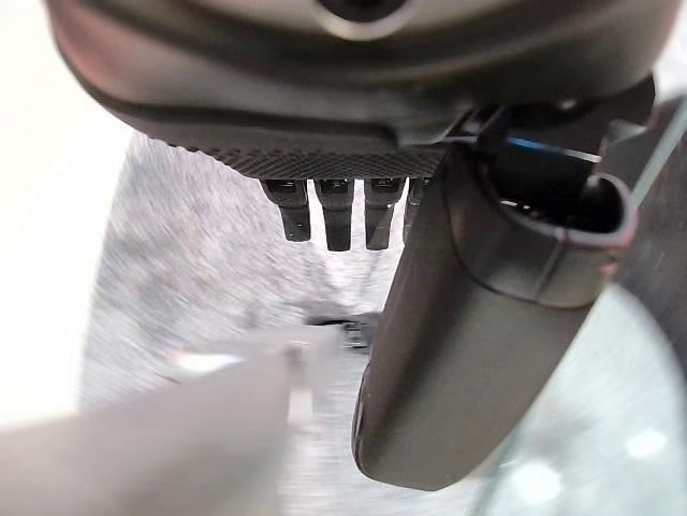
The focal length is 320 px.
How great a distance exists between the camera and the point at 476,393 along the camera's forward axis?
0.065 m

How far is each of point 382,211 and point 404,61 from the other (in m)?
0.120

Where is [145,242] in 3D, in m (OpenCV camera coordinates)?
(-0.356, -0.048, 0.545)

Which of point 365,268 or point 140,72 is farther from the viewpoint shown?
point 365,268

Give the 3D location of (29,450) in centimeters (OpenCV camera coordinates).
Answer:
(-13.4, 7.3, 13.0)

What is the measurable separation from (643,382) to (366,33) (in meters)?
0.266

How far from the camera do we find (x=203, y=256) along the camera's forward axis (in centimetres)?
54.5

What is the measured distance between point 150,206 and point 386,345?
60.7 cm

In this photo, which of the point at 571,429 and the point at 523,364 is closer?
the point at 523,364

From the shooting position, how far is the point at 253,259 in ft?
1.714

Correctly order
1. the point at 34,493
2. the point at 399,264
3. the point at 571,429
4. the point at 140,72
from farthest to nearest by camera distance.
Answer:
the point at 571,429 → the point at 34,493 → the point at 399,264 → the point at 140,72

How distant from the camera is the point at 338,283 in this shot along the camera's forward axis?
0.512 m

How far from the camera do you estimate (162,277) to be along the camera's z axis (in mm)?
545

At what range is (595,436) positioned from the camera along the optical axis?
20.1 cm

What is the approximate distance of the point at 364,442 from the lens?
90mm

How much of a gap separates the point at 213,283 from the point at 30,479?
0.431m

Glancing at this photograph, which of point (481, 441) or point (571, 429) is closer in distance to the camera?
point (481, 441)

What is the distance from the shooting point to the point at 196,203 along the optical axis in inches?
22.26

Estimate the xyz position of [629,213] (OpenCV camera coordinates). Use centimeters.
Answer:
(4.3, -0.9, 5.1)

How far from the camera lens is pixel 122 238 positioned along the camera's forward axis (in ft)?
1.763

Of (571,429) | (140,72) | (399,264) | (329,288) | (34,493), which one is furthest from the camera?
(329,288)

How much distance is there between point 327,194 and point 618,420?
226 millimetres

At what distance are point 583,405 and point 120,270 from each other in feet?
2.092
